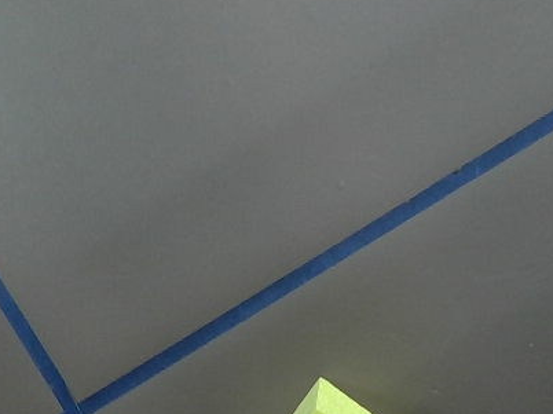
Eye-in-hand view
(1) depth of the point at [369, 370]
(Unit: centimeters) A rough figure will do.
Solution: 36 cm
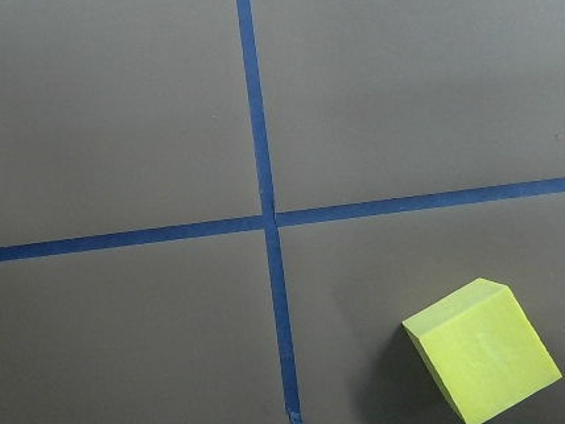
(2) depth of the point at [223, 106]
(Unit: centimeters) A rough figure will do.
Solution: 43 cm
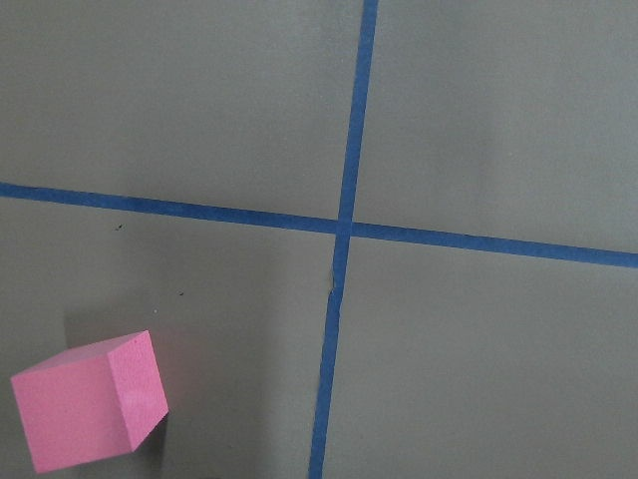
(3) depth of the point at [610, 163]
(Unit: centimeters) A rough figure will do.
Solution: 32 cm
